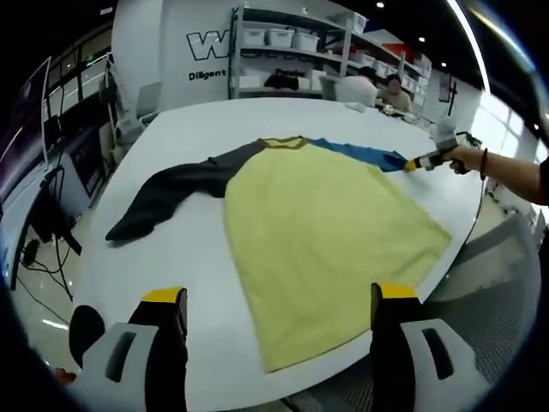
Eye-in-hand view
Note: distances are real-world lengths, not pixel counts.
* **point (380, 127) ↔ point (318, 275) distance:** 87 cm.
* **camera depth of point (123, 176):** 32 cm.
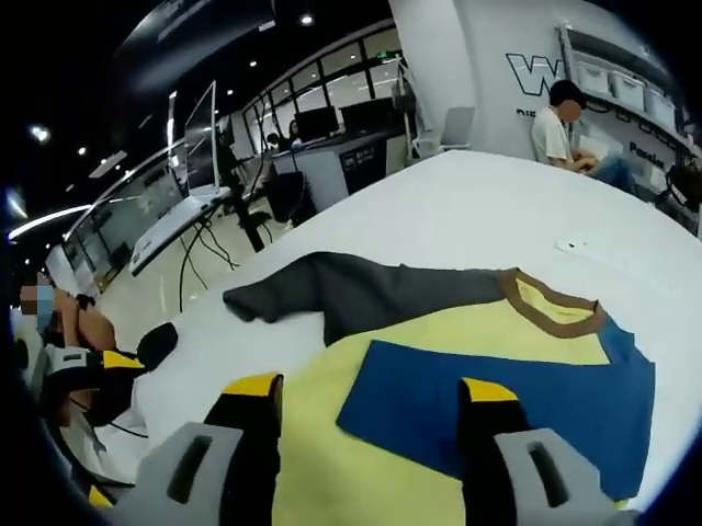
* **point (236, 351) ↔ point (487, 133) distance:** 263 cm.
* **camera depth of point (505, 285):** 22 cm.
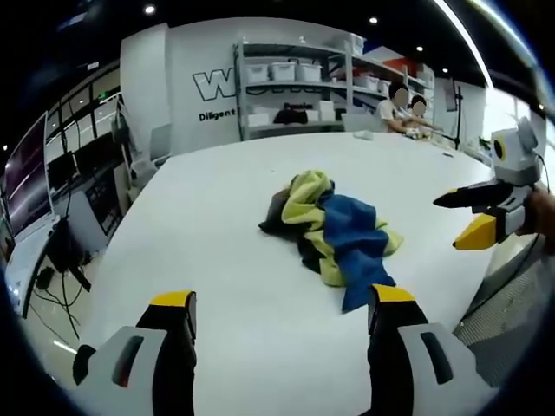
* **point (208, 256) ↔ point (256, 276) distance:** 9 cm.
* **camera depth of point (137, 215):** 40 cm.
